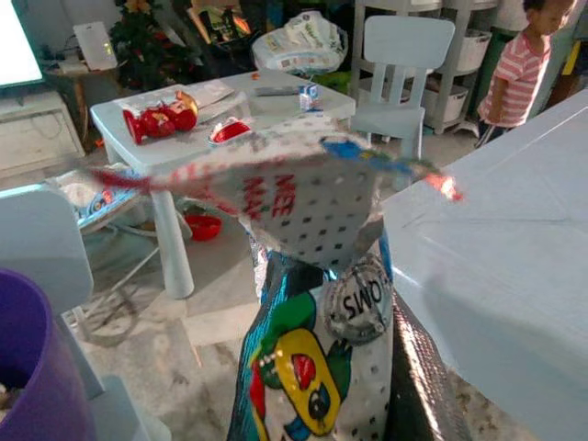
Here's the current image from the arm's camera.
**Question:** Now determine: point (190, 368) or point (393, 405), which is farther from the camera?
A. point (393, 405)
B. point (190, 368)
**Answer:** B

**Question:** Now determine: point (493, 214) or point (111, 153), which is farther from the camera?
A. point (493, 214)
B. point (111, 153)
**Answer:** B

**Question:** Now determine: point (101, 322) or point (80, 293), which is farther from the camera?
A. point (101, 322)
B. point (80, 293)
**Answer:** A

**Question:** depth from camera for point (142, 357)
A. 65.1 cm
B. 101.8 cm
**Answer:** B

